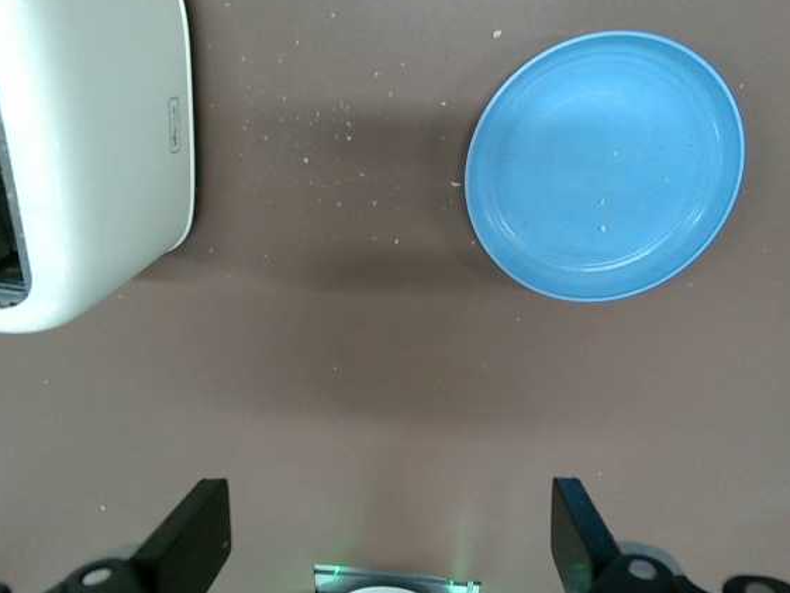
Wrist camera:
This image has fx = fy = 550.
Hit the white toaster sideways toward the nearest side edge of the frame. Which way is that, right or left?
Left.
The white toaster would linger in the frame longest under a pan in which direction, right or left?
Left.
